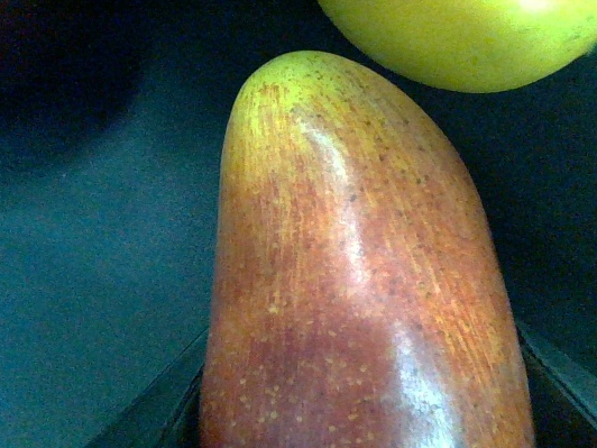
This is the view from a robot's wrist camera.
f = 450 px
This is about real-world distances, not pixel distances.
Pixel (287,183) and pixel (82,314) sit about three inches from each other.
In the comparison between pixel (229,152) and pixel (369,394), the closer to the camera is pixel (369,394).
When pixel (184,45) and pixel (287,183) are compared by camera distance, the farther is pixel (184,45).
The distance from the camera to pixel (82,314) is five inches.
Of pixel (432,367) and pixel (131,28), the lower depth value goes to pixel (432,367).
